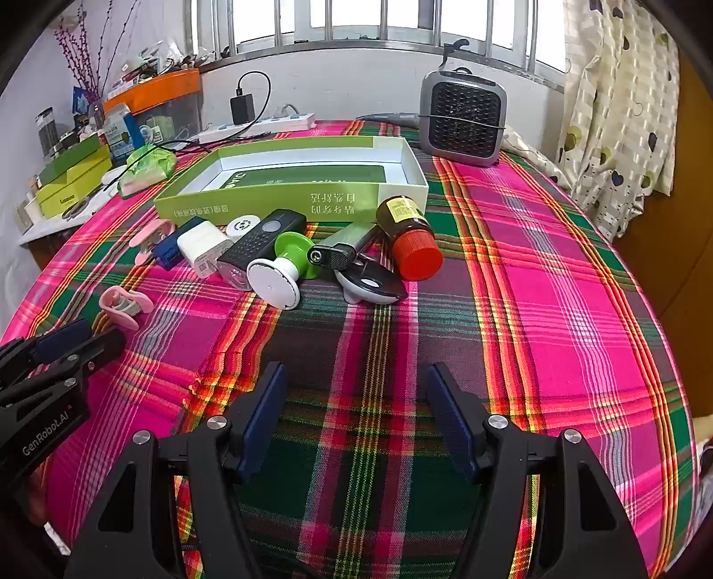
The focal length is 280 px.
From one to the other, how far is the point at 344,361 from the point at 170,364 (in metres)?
0.097

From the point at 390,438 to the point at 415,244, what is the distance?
0.102 metres

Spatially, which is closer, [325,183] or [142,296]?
[142,296]

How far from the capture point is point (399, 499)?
0.279 feet

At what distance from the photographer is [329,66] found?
0.512 m

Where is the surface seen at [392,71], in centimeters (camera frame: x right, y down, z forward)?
(9.6, -57.7, 51.2)

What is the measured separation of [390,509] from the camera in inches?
3.24

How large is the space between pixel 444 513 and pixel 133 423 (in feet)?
0.501

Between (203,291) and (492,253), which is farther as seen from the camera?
(492,253)

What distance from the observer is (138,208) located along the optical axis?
26.5cm

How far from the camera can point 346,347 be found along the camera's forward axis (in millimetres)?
135

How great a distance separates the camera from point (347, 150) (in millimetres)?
293

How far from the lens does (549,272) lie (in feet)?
0.574

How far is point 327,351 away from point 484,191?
9.97 inches

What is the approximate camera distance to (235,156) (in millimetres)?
294

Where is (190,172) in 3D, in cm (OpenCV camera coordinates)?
(-17.9, -13.9, 23.8)

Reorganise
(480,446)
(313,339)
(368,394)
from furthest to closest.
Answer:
(313,339), (368,394), (480,446)

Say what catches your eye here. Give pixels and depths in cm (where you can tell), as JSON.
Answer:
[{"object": "curtain", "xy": [624, 111]}, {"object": "brown red-capped bottle", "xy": [412, 235], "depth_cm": 15.3}, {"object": "grey fan heater", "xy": [464, 115], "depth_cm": 27.4}]
